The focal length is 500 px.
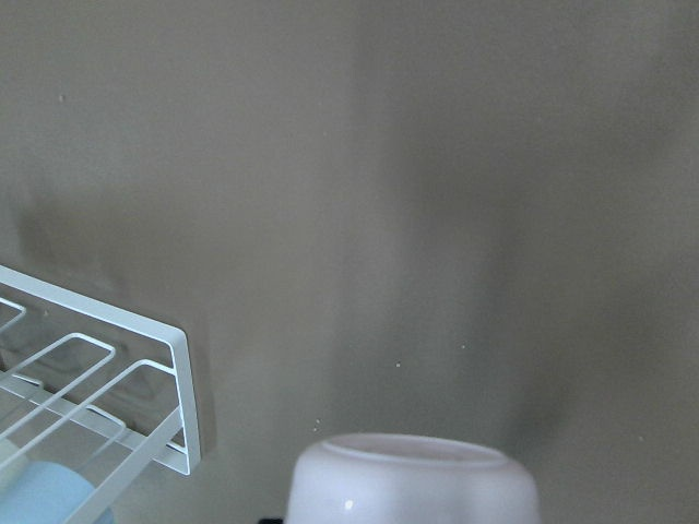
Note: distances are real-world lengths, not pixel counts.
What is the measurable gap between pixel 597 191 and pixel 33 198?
0.328 metres

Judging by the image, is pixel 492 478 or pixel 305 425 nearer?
pixel 492 478

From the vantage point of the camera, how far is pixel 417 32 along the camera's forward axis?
0.623 ft

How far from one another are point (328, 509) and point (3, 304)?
0.397 metres

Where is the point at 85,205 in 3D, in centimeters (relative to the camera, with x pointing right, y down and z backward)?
(-16.2, -3.3, -30.9)

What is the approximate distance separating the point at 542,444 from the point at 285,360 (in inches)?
5.79

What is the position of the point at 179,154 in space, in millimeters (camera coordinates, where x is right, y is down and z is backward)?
(-89, -55, -261)

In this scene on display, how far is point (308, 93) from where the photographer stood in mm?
218

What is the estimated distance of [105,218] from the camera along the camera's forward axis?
307mm

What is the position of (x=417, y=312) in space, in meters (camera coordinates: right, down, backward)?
(0.033, 0.026, -0.248)

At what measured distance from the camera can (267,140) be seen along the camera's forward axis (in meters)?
0.237

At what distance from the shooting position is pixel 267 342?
0.986 ft

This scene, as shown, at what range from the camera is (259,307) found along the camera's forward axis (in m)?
0.289

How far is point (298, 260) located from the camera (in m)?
0.262

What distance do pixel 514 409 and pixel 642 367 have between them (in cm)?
6.3

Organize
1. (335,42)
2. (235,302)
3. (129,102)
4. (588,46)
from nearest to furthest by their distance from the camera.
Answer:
1. (588,46)
2. (335,42)
3. (129,102)
4. (235,302)

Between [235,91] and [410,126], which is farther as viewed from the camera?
[235,91]

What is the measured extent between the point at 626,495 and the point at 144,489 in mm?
392

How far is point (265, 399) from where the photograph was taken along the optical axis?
1.067ft

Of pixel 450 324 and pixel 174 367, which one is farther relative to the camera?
pixel 174 367

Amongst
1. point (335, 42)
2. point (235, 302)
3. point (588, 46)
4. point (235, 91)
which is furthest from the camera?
point (235, 302)

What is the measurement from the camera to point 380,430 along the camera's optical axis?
0.297m

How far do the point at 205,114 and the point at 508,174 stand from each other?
0.472 ft
